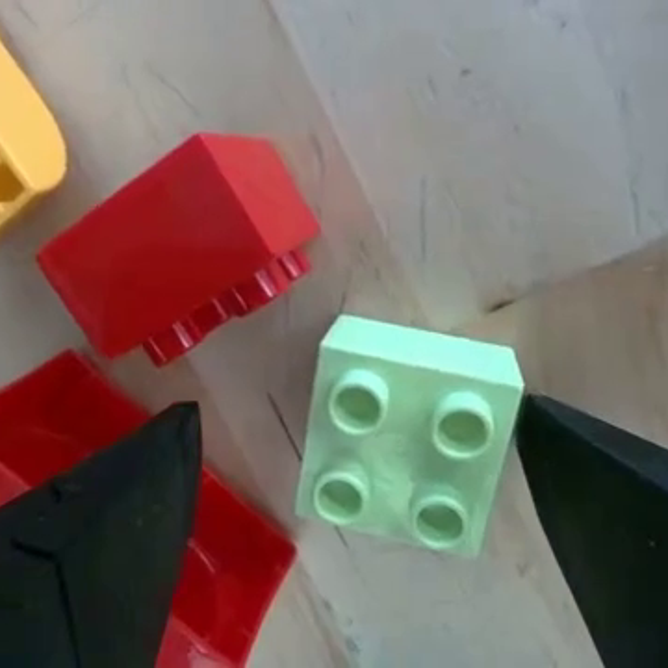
A vertical line starts at the photo's centre and slides sideways. To cross the red bricks located at (182, 245) before reaching a side edge, which way should it slide, left or right? left
Poking the pale green brick located at (405, 457) so it drifts toward the red bricks located at (182, 245): right or left side, as the camera sees it? right
Compared with the pale green brick located at (405, 457), does the red bricks located at (182, 245) have more room between it and the photo's bottom edge? yes
